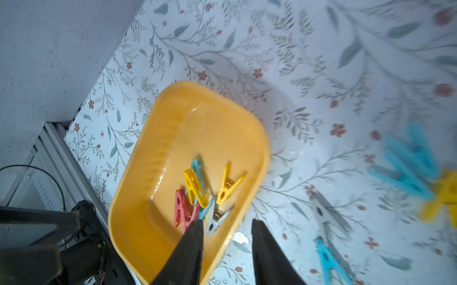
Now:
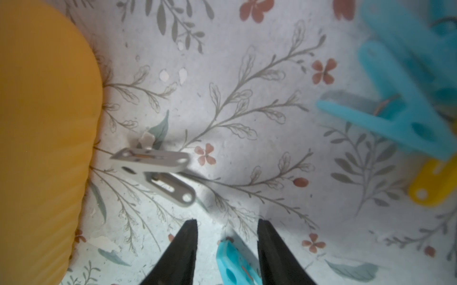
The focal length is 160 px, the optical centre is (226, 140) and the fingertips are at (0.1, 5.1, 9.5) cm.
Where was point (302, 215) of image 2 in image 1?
[363, 226]
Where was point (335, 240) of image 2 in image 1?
[384, 242]
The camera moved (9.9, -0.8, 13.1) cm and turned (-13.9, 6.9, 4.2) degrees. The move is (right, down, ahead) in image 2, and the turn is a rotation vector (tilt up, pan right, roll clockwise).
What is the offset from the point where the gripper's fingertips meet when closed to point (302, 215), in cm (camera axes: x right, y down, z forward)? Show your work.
Same point in image 1: (363, 226)
Lens distortion: small, but non-square pixels can throw off triangulation
Depth by eye ~ 9.7 cm
Right of the camera ~ 4.6 cm
Down from the camera ~ 4.3 cm
From the fingertips = (right, down, depth) - fingertips = (4.6, 4.3, 9.7) - (0.1, 5.1, 9.5) = (4.5, -0.8, 0.2) cm
Between the fingers? maybe
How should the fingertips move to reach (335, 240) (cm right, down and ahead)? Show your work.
Same point in image 1: (384, 242)
Lens distortion: small, but non-square pixels can throw off triangulation
Depth by eye ~ 9.6 cm
Right of the camera ~ 6.6 cm
Down from the camera ~ 5.6 cm
From the fingertips = (right, down, depth) - fingertips = (6.6, 5.6, 9.6) - (0.1, 5.1, 9.5) = (6.5, 0.5, 0.1) cm
Between the fingers? no
